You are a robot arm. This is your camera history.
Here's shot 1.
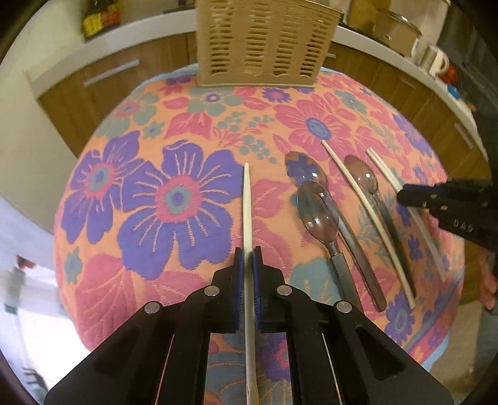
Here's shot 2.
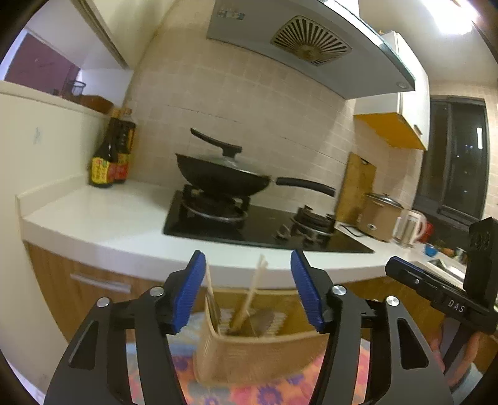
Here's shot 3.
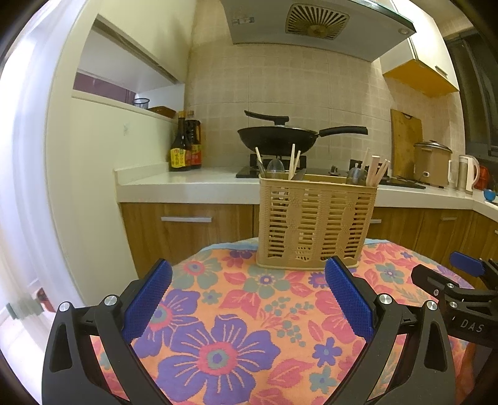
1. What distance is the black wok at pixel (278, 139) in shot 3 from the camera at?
Its depth is about 60.7 cm.
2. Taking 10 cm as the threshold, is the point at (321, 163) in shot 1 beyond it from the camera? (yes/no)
Yes.
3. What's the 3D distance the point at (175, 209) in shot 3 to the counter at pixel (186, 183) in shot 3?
Somewhere around 7.9 cm.
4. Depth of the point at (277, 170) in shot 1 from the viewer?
It's about 16.6 cm away.
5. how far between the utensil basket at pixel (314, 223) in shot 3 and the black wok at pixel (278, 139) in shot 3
roughly 42.1 cm
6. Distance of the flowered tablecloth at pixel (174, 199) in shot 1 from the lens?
Approximately 14.4 cm.
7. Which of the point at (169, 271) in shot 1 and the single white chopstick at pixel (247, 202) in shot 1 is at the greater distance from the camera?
The farther one is the single white chopstick at pixel (247, 202) in shot 1.
